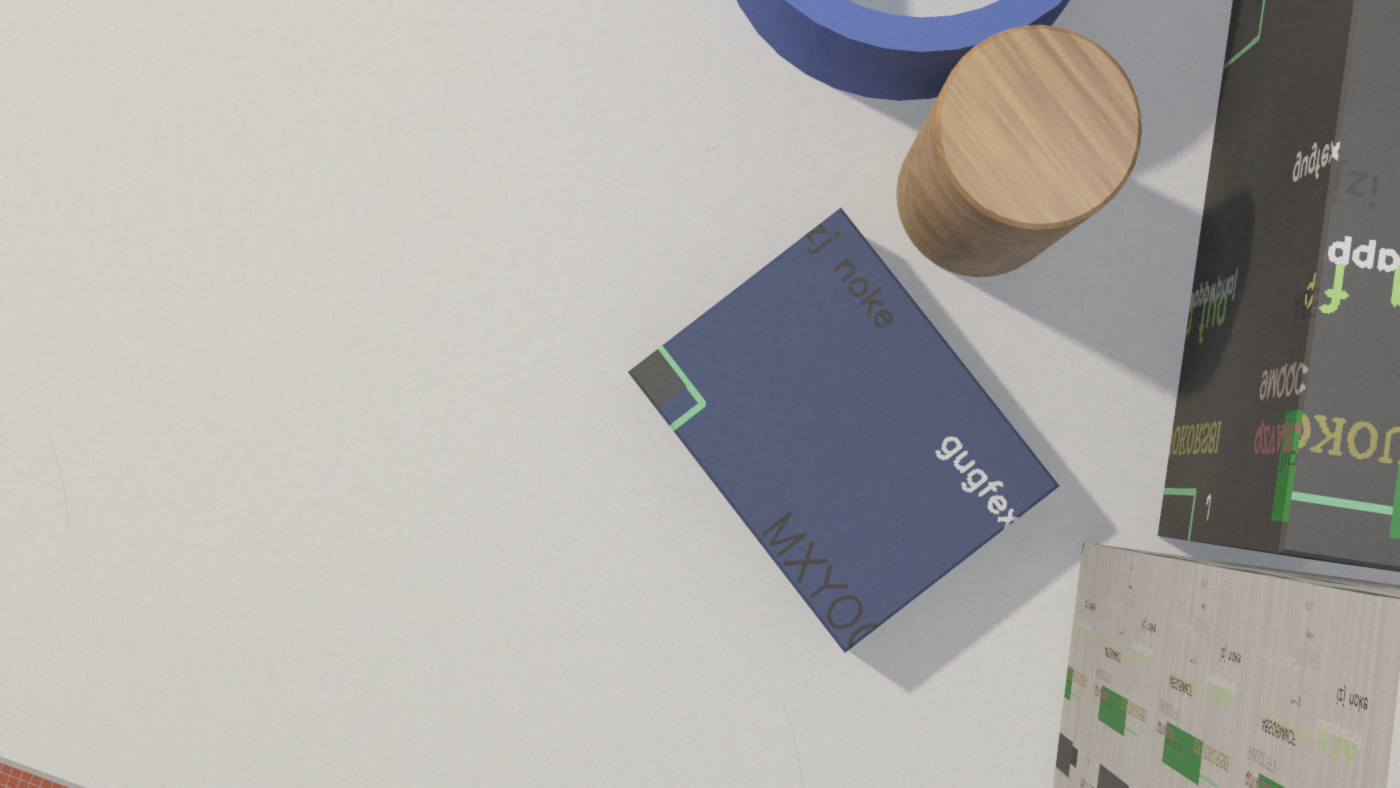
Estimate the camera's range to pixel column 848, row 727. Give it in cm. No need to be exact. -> ~41 cm
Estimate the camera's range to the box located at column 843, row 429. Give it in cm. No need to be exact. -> ~39 cm
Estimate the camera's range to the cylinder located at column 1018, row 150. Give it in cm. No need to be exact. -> ~33 cm
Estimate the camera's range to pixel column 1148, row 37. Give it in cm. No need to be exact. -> ~42 cm
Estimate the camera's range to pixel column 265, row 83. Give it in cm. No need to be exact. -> ~42 cm
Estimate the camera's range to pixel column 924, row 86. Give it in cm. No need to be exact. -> ~40 cm
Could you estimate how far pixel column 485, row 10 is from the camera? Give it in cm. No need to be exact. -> ~42 cm
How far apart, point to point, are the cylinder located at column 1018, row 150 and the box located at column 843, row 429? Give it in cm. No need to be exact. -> ~9 cm
